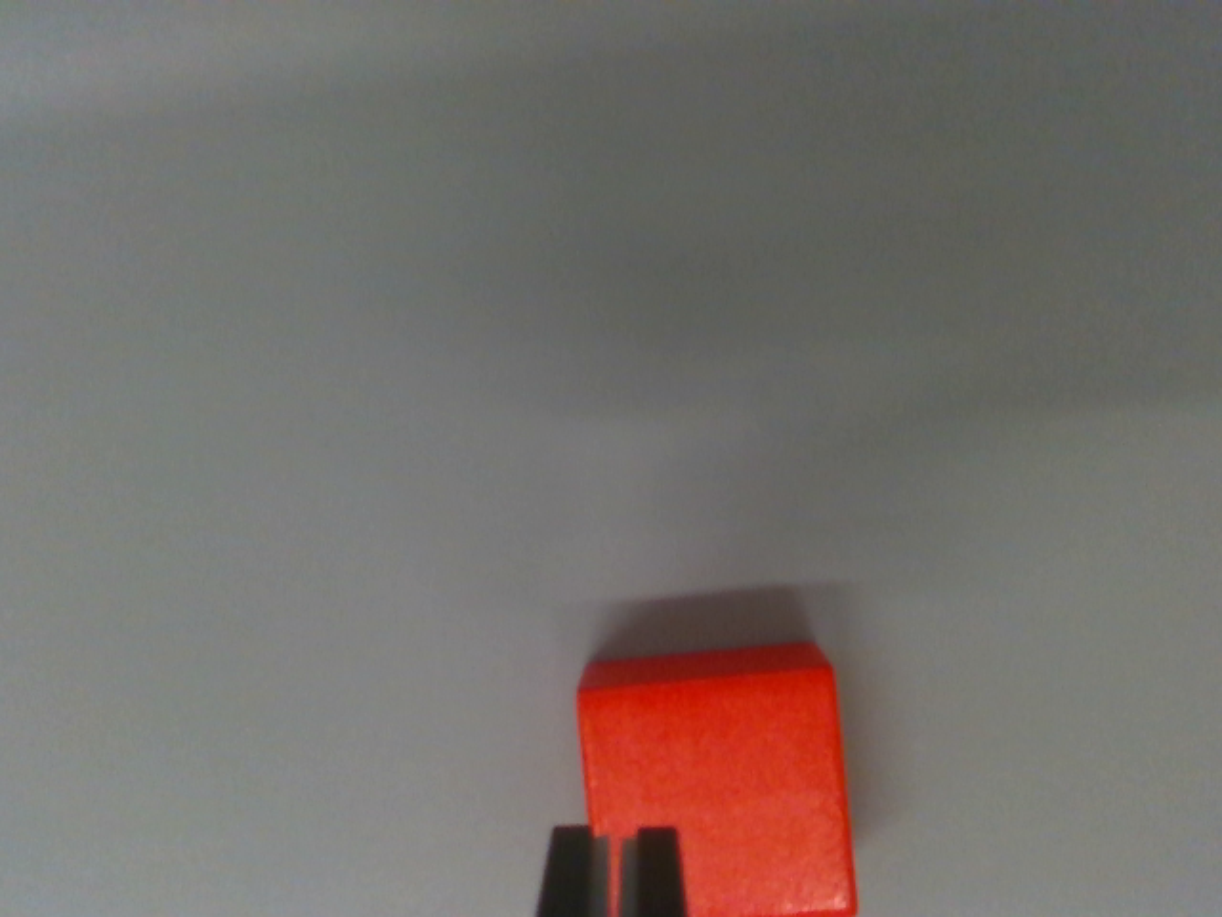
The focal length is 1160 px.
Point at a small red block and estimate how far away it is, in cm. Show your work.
Position in the image: (715, 746)
Opposite edges: (587, 801), (843, 777)
Span in pixels = sqrt((843 - 587)^2 + (801 - 777)^2) = 257 px
Physical span ≈ 4.4 cm
Distance = focal length * physical span / span in pixels = 1160 * 4.4 / 257 = 19.9 cm
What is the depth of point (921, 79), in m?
0.212
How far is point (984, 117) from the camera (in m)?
0.212
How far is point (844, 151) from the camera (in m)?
0.213
